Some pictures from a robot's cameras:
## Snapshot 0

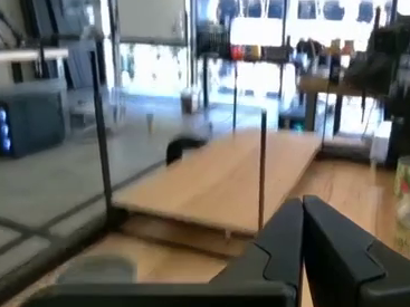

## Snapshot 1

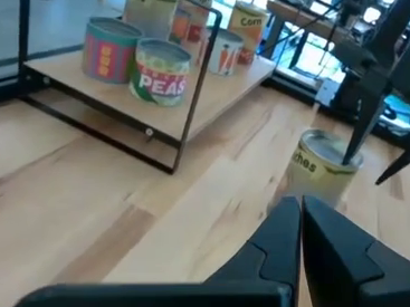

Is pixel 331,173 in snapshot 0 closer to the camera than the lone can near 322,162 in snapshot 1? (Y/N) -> N
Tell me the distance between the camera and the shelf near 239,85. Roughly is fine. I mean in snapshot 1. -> 0.6m
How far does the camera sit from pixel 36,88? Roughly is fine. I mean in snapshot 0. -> 3.5m
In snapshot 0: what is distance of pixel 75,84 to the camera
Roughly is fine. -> 4.4m
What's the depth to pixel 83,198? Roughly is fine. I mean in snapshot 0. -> 2.6m
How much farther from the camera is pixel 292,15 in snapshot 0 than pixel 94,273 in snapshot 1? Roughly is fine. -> 3.8m
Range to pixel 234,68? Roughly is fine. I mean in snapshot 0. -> 4.4m
